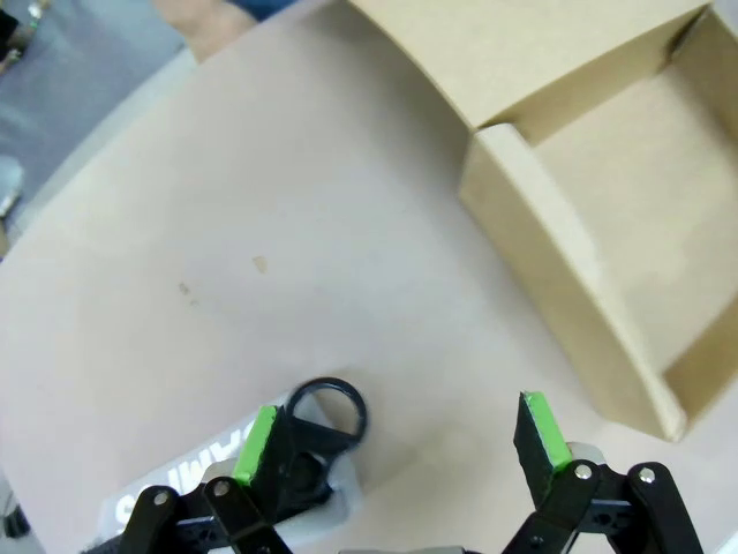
Please determine how far apart point <593, 368> and point <622, 40> are. Answer in centimetres. Number only.
19.6

If I'm looking through this camera, how far away is point <593, 368>? Answer in centimetres. Number only.
21.5

From where the camera is, is point <422, 66> the more distant one compared to point <363, 59>?
No.

Which one's further back, point <544, 141> or point <622, 40>?
point <544, 141>

Estimate the distance between the camera and point <421, 266>. Answer in centimetres. Number only.
26.5

Find the depth of point <14, 277>. Answer in centimetres. Number only.
30.6

